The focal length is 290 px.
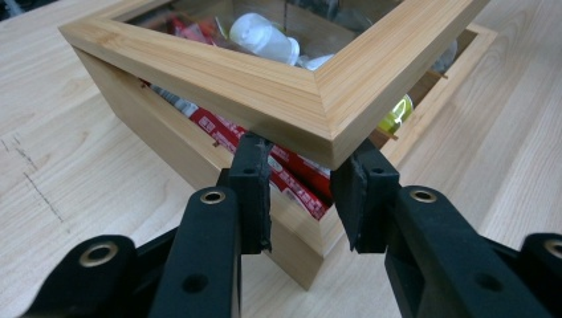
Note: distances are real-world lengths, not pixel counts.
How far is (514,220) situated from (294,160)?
0.18 m

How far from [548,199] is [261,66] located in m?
0.25

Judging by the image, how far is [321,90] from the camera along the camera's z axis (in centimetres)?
9.1

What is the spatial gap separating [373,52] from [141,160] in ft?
0.67

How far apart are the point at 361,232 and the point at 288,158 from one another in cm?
9.6

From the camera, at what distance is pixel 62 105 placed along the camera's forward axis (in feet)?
0.89

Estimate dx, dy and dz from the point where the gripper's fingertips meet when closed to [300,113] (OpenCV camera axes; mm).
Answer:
(-4, -16, -27)

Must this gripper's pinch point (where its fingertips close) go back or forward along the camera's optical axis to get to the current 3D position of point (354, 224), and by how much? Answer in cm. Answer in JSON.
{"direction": "back", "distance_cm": 2.5}

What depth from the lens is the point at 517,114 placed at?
0.28 m

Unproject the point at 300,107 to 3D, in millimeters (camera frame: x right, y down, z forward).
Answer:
(6, -15, 87)

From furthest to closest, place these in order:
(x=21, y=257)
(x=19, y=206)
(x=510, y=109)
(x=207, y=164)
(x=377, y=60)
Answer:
(x=510, y=109) → (x=19, y=206) → (x=21, y=257) → (x=207, y=164) → (x=377, y=60)

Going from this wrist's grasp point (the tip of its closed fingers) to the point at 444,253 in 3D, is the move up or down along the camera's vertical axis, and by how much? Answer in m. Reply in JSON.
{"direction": "down", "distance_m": 0.016}

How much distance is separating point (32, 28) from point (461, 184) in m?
0.49

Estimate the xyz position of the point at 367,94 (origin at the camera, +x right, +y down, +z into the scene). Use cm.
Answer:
(2.6, -1.9, 8.7)

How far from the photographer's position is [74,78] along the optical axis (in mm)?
293

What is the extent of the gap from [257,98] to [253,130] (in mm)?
12

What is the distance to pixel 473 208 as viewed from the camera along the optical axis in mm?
218

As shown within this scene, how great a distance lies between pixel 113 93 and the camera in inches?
8.44

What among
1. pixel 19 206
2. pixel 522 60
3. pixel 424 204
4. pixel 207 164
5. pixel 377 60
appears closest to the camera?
pixel 424 204

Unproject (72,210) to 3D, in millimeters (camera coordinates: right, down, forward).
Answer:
(-154, 37, 211)

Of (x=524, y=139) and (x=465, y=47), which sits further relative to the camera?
(x=524, y=139)

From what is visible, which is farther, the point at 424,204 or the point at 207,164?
the point at 207,164

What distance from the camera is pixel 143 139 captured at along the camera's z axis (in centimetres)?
24.1

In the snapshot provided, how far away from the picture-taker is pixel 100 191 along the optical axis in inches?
8.63

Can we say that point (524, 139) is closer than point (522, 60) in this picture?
Yes

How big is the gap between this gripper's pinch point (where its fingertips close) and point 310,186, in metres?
0.07

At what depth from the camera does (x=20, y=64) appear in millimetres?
305
